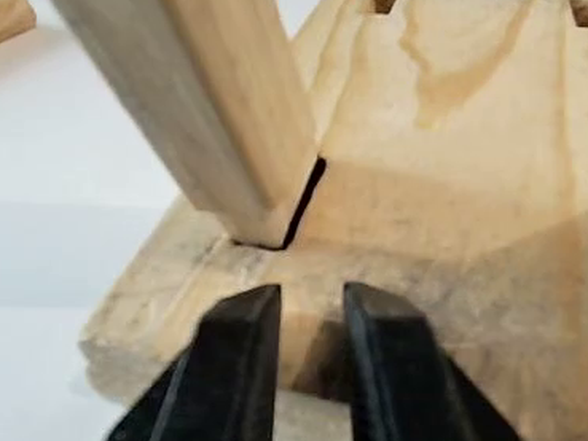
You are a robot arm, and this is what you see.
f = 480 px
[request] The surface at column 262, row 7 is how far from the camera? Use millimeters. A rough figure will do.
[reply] Somewhere near 88 mm.
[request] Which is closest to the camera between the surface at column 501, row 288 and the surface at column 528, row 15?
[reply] It looks like the surface at column 501, row 288 is nearer.
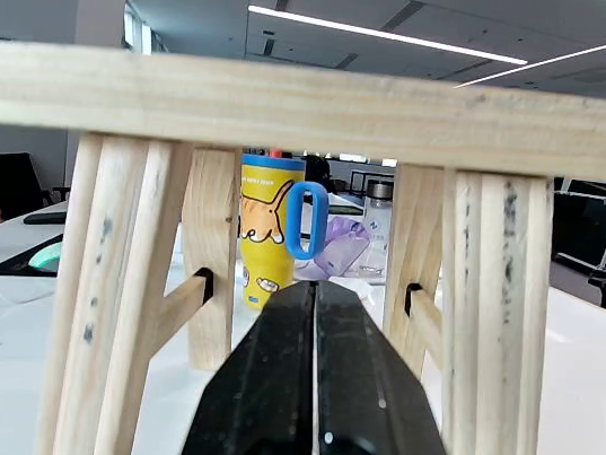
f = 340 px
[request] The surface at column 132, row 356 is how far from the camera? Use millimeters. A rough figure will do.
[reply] Somewhere near 89 mm.
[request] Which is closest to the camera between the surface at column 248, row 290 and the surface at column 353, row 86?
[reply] It looks like the surface at column 353, row 86 is nearer.
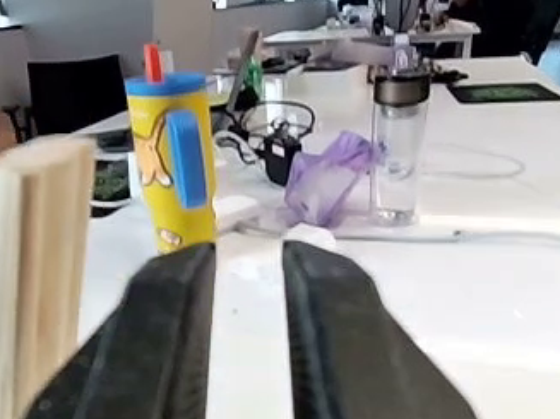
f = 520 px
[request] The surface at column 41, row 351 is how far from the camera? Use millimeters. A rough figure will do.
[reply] Somewhere near 168 mm.
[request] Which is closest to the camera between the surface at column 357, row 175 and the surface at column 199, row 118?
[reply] It looks like the surface at column 199, row 118 is nearer.
